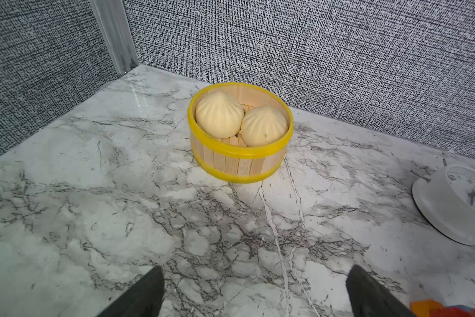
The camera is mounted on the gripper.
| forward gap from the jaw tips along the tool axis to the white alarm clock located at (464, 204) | 14.4 centimeters |
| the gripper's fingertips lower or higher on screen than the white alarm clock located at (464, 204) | lower |
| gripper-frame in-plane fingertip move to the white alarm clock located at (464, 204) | right 29.2 centimeters, down 6.6 centimeters |
